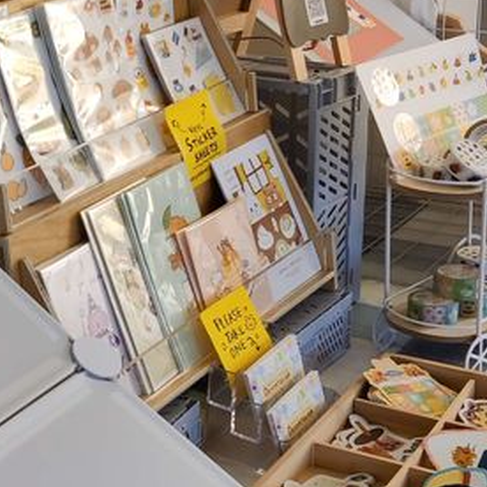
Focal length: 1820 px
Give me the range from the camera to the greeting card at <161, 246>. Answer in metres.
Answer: 1.48
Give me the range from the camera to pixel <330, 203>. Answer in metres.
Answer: 1.67
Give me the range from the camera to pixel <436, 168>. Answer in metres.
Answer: 1.67
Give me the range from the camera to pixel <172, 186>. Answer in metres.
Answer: 1.51
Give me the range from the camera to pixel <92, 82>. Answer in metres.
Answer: 1.49
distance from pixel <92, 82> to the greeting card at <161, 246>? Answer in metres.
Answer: 0.15
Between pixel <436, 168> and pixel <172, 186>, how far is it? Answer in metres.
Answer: 0.30
